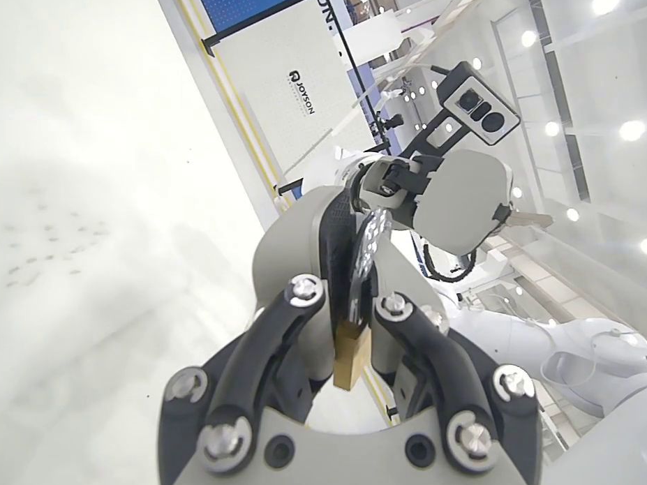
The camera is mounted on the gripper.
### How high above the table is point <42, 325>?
About 0.000 m.

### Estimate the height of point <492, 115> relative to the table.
About 0.361 m.

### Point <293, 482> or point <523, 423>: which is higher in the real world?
Point <523, 423>.

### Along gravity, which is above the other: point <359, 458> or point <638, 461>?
Point <638, 461>.

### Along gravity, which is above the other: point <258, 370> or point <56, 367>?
Point <258, 370>.

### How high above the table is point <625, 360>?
About 0.495 m.

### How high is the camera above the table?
About 0.245 m.

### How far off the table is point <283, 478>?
About 0.215 m.

